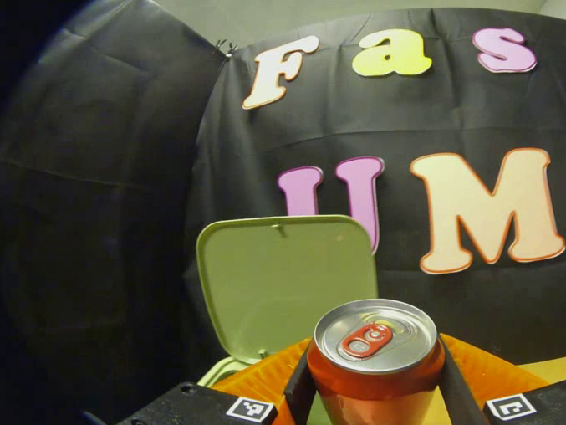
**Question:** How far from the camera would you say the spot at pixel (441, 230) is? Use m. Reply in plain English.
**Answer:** 0.480 metres.

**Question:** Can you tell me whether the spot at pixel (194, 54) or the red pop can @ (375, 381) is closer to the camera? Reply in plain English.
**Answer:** The nearer one is the red pop can @ (375, 381).

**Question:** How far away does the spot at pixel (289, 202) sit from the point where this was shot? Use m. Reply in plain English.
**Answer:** Looks like 0.714 metres.

